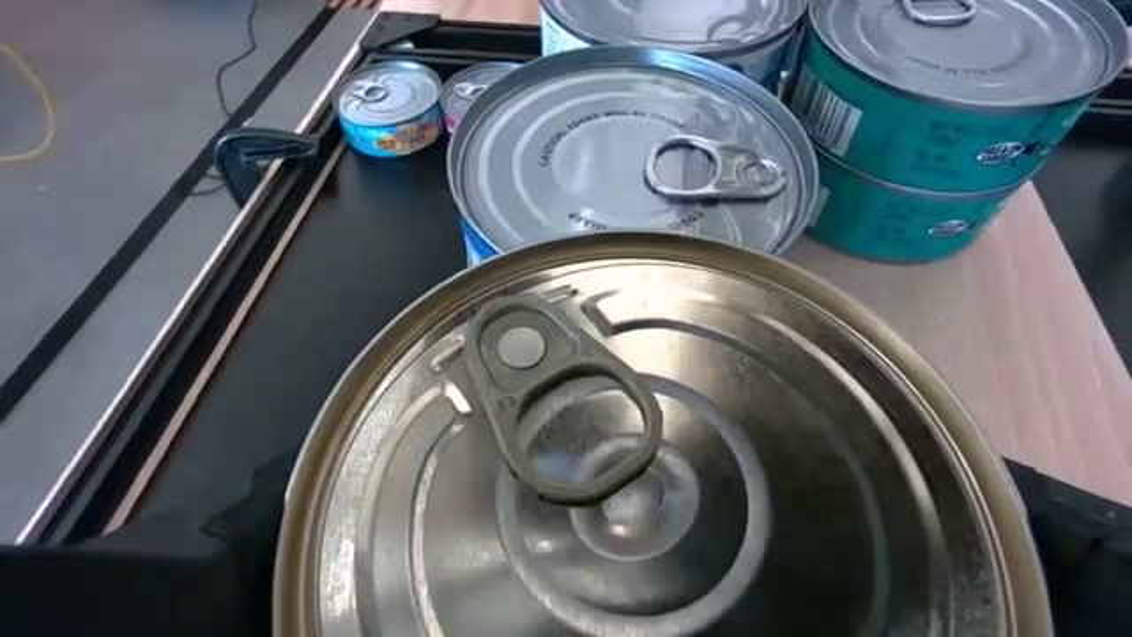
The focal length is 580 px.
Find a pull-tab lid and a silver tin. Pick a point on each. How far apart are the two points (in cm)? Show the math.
Pull-tab lid: pixel (968, 52), depth ≈ 16.2 cm
Silver tin: pixel (563, 130), depth ≈ 14.3 cm
Gap in the image plane ≈ 11.9 cm
Depth gap = 16.2 - 14.3 = 1.9 cm
Straight-line distance = √(gap in the image plane² + depth gap²) = √(11.9² + 1.9²) = 12.1 cm
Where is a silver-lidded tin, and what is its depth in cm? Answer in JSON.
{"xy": [740, 32], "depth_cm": 16.9}
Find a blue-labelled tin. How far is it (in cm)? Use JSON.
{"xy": [945, 89], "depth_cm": 15.3}
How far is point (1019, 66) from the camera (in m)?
0.158
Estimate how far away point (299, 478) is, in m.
0.069
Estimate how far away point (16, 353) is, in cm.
133.9
